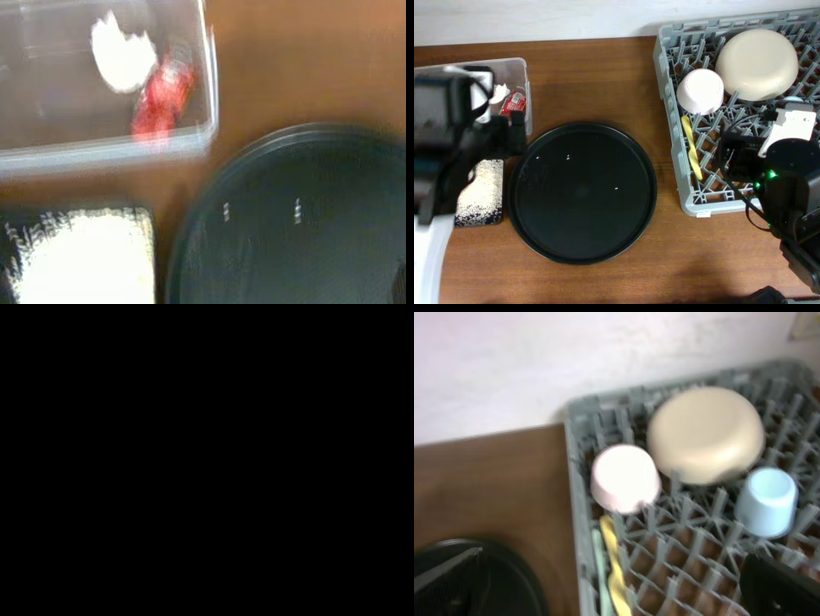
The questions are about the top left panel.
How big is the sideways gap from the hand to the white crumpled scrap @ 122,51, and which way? Left by 9.9 cm.
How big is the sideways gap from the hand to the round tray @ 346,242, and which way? Right by 15.4 cm.
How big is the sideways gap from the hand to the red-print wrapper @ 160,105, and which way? Left by 5.2 cm.
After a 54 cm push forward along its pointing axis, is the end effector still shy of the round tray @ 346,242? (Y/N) N.
